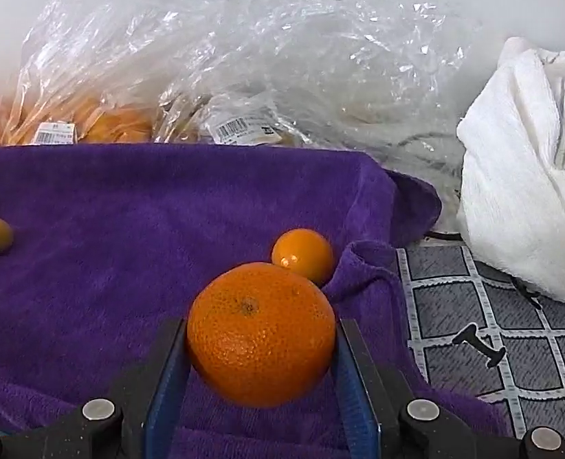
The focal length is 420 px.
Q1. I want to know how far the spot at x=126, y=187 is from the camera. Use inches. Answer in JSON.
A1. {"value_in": 12.0}

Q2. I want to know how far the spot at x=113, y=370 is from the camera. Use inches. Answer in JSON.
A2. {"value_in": 7.6}

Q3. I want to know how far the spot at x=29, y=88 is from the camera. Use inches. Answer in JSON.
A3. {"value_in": 14.0}

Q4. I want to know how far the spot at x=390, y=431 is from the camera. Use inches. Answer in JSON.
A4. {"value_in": 2.8}

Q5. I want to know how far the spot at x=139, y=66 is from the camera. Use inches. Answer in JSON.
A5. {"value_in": 14.2}

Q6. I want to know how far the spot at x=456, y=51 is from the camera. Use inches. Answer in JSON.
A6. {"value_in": 12.7}

